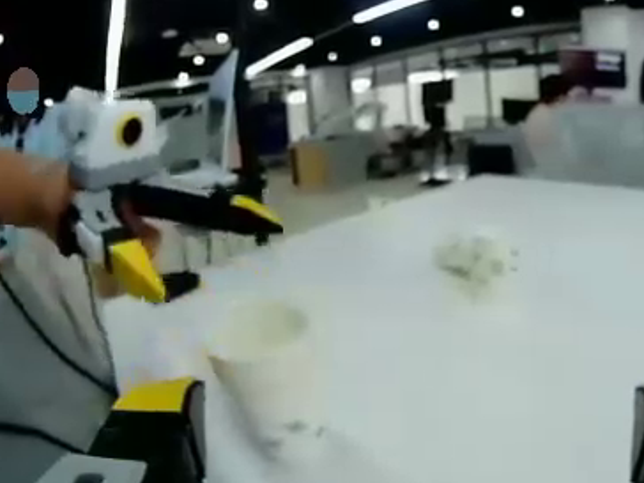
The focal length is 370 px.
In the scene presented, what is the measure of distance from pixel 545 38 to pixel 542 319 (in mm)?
5913

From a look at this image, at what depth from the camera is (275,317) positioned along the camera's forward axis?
26.1 centimetres

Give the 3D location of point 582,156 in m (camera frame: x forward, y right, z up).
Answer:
(0.922, 0.786, 0.262)

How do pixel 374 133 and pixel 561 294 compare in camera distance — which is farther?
pixel 374 133

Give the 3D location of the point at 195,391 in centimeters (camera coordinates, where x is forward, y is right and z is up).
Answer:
(10.5, -4.1, -4.5)

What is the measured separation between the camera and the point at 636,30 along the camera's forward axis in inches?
116.20

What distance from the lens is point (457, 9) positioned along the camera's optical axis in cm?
471.6

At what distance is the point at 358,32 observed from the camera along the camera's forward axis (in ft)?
17.690

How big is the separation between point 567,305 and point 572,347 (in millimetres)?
88

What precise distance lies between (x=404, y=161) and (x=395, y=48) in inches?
74.93

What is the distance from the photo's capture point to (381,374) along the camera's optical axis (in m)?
0.329

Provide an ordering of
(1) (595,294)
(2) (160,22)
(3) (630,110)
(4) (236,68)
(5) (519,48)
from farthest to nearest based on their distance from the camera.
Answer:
(5) (519,48) > (2) (160,22) > (3) (630,110) > (4) (236,68) > (1) (595,294)

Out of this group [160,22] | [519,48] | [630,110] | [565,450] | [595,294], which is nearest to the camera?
[565,450]

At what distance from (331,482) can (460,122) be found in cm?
620.6

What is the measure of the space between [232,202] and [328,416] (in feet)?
0.614

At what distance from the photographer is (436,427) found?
0.824 ft

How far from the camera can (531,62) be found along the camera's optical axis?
15.055 feet

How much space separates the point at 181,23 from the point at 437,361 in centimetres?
531.9

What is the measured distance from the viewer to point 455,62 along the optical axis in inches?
206.76

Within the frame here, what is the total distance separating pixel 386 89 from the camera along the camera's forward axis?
220.24 inches

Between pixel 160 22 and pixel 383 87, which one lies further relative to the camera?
pixel 383 87

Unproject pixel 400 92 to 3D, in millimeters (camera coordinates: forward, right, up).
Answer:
(5564, 1184, 2380)

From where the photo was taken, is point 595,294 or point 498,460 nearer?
point 498,460
